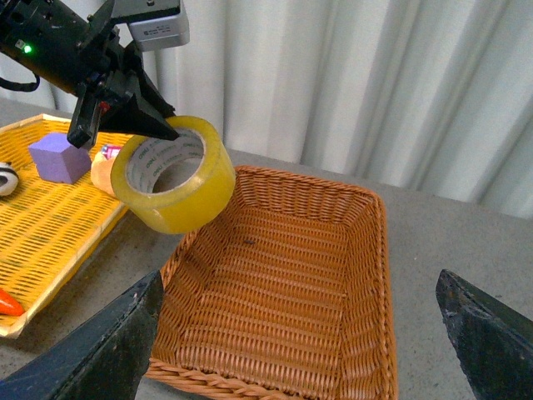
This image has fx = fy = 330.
Operator: Along the camera's axes (x right, y down, z forward), how many inches is the tape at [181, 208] from the gripper's fingertips in x, in y, and in z? Make each value positive if it lies on that axis's positive side of the fingertips.
Robot: [-3.2, -0.7, 7.2]
